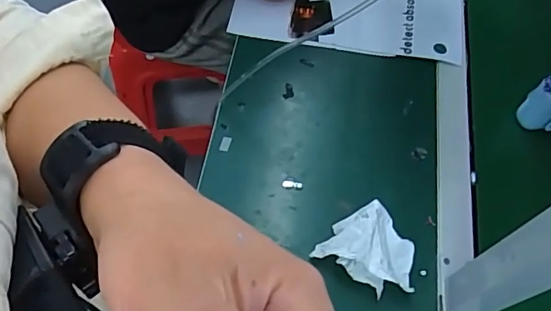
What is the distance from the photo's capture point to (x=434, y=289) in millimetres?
574

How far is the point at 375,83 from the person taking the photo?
0.71 m

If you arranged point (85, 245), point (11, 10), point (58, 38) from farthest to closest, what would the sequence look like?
point (11, 10)
point (58, 38)
point (85, 245)

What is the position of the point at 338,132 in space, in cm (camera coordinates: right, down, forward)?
(8.5, -3.1, 67.0)

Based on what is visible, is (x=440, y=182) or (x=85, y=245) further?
(x=440, y=182)

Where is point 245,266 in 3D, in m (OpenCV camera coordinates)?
(-0.010, 0.035, 0.158)

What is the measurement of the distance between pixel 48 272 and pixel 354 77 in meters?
0.59

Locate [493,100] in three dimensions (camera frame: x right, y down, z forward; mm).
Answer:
(350, -89, 811)

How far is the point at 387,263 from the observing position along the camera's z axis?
21.97 inches

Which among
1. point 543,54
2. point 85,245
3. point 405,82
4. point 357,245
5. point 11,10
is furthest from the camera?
point 543,54

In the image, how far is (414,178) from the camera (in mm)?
641

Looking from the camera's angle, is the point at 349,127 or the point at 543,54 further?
the point at 543,54

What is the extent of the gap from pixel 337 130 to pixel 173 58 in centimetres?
44.1

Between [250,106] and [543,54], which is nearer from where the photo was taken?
[250,106]

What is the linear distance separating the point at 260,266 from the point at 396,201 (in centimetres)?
48.8

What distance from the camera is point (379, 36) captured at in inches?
29.41

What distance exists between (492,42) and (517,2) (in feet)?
0.24

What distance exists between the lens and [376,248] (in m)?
0.55

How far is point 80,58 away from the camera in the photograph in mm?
270

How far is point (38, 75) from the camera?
251 mm

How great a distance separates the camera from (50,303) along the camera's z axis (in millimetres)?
185

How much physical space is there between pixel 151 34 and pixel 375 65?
442mm

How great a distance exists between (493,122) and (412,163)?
0.24 metres
